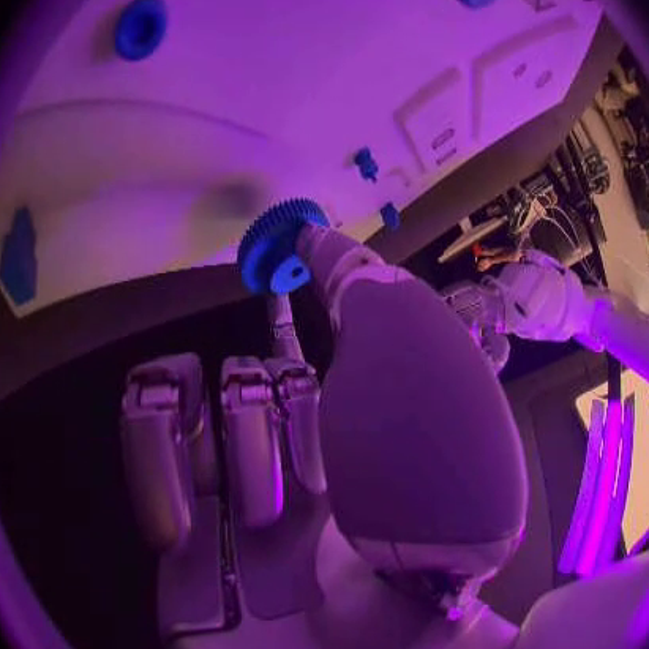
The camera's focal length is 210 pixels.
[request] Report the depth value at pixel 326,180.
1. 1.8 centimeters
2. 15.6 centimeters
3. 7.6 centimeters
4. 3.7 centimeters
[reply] 2. 15.6 centimeters
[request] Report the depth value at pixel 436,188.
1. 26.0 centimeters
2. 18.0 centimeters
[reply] 1. 26.0 centimeters
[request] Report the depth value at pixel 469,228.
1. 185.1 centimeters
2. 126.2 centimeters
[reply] 2. 126.2 centimeters
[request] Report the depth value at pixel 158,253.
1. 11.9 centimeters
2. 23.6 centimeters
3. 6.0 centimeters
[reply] 1. 11.9 centimeters
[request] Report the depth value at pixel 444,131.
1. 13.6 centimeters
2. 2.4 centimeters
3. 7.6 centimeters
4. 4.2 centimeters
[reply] 1. 13.6 centimeters
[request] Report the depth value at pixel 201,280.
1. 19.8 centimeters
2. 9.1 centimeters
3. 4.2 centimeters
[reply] 1. 19.8 centimeters
